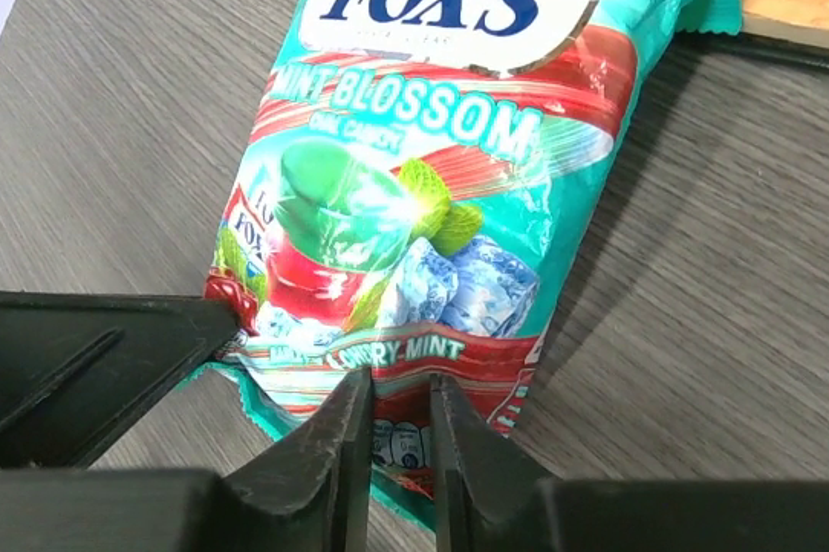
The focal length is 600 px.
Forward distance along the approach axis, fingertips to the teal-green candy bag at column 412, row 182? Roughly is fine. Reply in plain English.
The along-axis distance from the fingertips to the teal-green candy bag at column 412, row 182 works out to 3 centimetres.

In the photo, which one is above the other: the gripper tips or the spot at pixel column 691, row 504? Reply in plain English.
The gripper tips appear above the spot at pixel column 691, row 504 in the photo.

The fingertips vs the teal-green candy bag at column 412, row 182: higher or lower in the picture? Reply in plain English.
In the picture, the fingertips appear lower than the teal-green candy bag at column 412, row 182.

